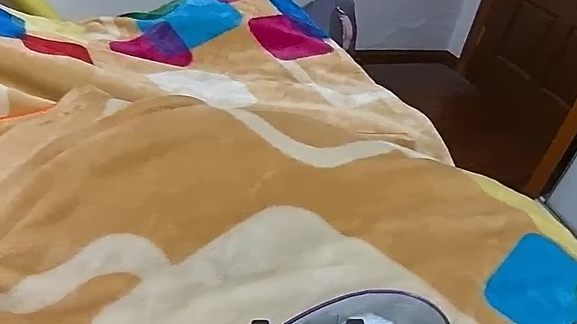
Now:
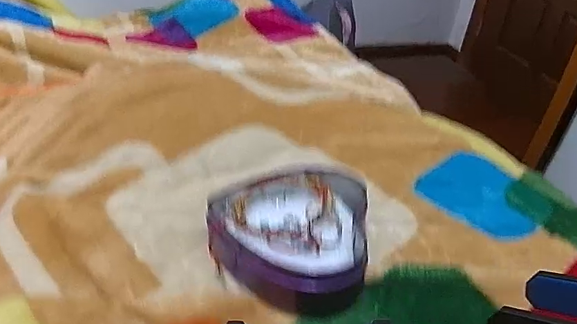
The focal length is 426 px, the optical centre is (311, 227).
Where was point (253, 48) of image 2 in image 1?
[258, 64]
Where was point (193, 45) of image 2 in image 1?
[187, 57]
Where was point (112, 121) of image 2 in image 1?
[90, 195]
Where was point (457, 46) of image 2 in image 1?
[456, 54]
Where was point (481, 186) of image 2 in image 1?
[553, 284]
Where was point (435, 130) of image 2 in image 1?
[496, 203]
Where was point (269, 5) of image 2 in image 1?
[275, 13]
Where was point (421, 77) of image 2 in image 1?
[417, 84]
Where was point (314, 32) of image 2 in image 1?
[327, 48]
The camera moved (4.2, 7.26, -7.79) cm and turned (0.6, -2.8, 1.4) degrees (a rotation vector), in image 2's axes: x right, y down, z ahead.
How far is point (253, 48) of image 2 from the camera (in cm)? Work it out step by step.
Same point in image 1: (258, 64)
Lens distortion: too large to triangulate
Depth by eye ≈ 66.7 cm
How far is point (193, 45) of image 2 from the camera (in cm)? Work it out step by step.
Same point in image 1: (187, 57)
Lens distortion: too large to triangulate
Depth by eye ≈ 67.3 cm
